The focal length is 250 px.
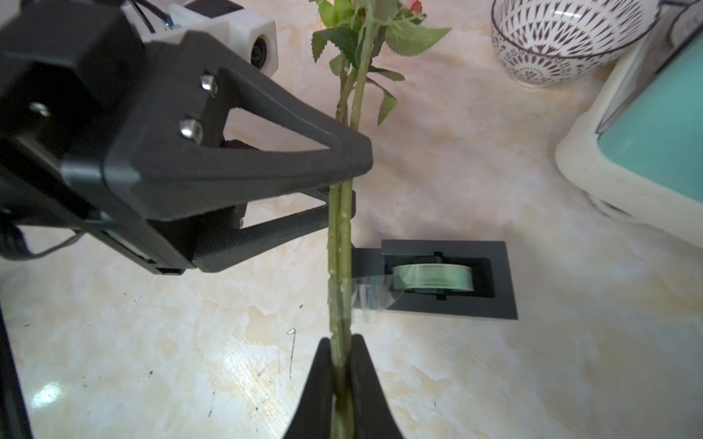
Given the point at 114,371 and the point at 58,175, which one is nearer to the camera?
the point at 58,175

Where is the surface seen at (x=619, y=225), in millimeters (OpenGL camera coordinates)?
(216, -10, -191)

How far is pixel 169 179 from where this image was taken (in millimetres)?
64

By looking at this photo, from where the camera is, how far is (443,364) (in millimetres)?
185

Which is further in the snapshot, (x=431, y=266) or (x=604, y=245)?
(x=604, y=245)

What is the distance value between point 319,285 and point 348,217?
14.5cm

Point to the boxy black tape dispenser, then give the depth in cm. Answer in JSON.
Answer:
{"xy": [501, 266], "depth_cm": 14.8}

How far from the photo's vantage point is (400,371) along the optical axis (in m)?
0.189

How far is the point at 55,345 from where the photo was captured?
0.893 ft

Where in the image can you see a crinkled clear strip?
[367, 299]

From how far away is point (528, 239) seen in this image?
7.95 inches

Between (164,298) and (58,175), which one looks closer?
(58,175)

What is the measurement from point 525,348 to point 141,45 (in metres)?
0.263

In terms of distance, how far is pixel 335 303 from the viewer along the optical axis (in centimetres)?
8.6

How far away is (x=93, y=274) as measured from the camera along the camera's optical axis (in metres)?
0.297

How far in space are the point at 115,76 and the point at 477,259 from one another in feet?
0.603

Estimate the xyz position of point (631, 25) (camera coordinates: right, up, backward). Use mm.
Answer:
(238, 143, -202)

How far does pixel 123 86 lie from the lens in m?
0.075

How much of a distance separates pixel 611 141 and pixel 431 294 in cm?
16.3
